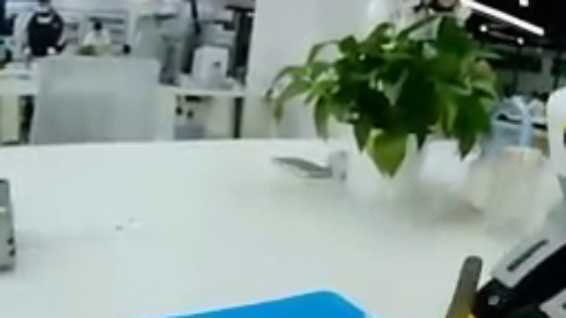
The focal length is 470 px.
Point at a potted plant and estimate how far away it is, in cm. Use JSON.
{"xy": [413, 83], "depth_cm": 71.0}
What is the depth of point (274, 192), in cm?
80.0
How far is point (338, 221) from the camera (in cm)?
69.0
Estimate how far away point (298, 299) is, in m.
0.34
